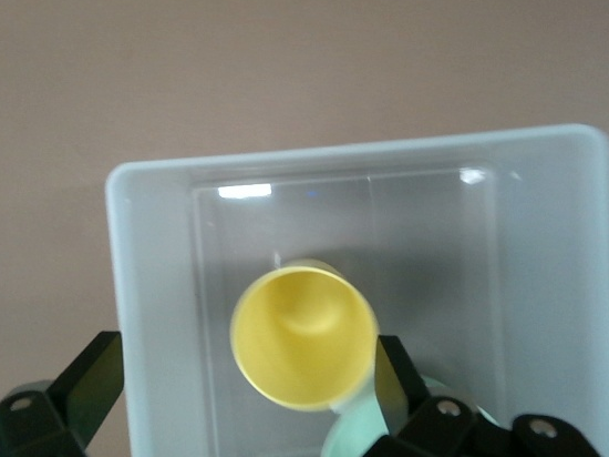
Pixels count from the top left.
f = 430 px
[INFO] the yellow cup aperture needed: 79 millimeters
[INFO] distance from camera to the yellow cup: 302 millimeters
